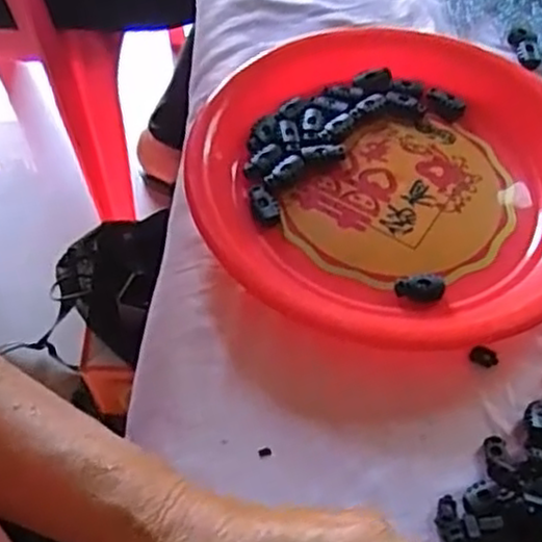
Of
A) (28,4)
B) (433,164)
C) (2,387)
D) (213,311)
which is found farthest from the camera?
(28,4)

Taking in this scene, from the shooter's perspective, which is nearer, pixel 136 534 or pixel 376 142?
pixel 136 534

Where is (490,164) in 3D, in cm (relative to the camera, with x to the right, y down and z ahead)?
(14.7, -7.1, 49.7)

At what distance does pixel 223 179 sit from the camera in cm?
47.1

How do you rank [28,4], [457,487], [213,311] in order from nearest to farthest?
[457,487], [213,311], [28,4]

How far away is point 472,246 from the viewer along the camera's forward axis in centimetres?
45.6

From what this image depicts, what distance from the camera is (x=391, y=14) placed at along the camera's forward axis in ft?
1.92

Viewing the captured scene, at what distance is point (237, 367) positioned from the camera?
41.4 cm

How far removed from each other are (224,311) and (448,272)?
13.6 centimetres

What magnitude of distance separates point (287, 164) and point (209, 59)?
0.14 m

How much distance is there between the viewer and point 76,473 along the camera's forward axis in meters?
0.29

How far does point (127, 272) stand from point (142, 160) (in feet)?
0.95

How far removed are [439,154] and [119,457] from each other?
0.30 meters

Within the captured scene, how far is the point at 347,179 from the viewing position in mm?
481

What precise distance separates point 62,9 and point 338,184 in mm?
495

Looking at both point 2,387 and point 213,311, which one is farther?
point 213,311

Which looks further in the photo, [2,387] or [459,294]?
[459,294]

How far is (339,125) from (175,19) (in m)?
0.43

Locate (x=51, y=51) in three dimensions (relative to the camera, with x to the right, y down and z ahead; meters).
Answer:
(-0.252, -0.253, 0.875)

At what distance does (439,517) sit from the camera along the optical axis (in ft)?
1.21

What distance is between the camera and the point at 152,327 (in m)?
0.43

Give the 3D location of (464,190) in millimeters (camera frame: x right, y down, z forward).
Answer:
(126, -52, 482)

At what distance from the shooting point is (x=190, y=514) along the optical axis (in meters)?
0.29
